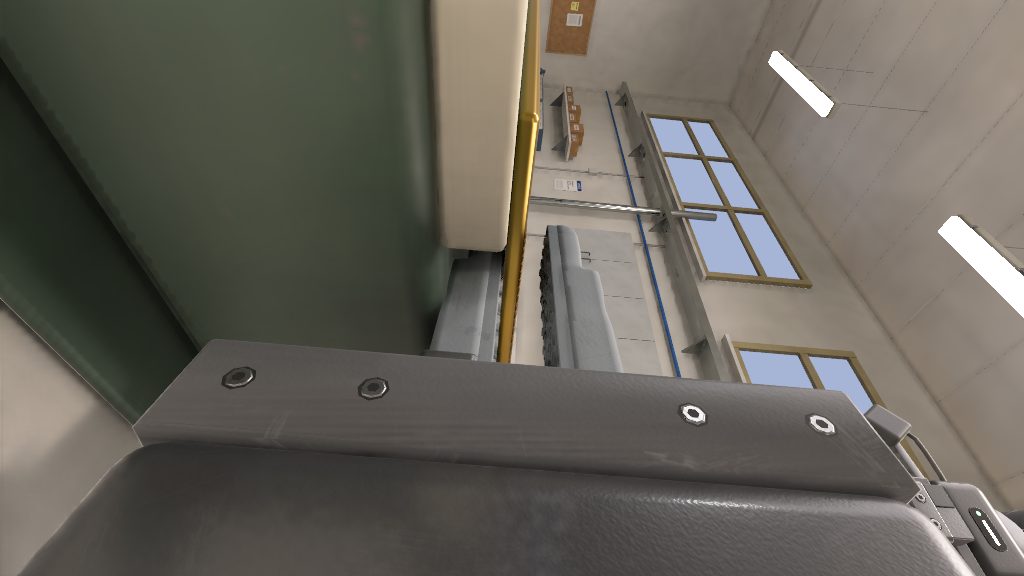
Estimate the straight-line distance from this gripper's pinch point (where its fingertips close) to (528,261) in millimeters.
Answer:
3925

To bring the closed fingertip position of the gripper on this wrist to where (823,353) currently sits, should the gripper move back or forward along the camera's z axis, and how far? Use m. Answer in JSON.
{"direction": "forward", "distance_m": 3.350}

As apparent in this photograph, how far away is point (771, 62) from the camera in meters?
4.254

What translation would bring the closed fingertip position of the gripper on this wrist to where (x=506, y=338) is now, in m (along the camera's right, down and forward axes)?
(-0.006, 0.031, -0.011)

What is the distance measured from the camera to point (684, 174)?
5373 millimetres

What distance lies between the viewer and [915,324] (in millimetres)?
3538

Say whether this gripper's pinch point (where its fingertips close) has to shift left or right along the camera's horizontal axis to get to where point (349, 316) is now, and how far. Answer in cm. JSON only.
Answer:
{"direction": "left", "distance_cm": 4.4}

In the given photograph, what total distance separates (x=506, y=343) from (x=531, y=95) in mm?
80

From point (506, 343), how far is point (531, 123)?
7.7cm

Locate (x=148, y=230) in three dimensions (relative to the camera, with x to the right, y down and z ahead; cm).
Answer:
(-7.5, -1.2, 9.4)

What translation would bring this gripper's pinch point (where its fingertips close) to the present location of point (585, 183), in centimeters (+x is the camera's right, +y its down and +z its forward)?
(81.7, -115.3, 492.0)

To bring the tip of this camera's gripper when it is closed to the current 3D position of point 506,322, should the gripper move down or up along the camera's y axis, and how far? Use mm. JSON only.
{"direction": "down", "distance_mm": 26}

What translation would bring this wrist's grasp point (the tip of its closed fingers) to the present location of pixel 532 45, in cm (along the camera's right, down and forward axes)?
(0.2, -5.5, -3.3)

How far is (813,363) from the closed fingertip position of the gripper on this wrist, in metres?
4.086

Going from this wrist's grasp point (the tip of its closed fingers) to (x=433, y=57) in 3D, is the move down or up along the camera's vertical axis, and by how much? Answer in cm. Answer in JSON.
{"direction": "up", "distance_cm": 2.2}

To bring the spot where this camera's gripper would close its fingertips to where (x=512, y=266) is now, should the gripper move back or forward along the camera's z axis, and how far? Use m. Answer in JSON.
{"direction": "back", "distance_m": 0.034}

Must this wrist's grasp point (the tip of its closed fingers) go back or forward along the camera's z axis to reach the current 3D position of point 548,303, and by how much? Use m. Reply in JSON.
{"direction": "back", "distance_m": 0.040}

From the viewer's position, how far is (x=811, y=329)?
3.755 meters

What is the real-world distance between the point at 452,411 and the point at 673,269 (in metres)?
4.298

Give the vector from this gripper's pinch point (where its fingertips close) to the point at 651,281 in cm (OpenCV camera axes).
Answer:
(122.8, -4.3, 385.5)
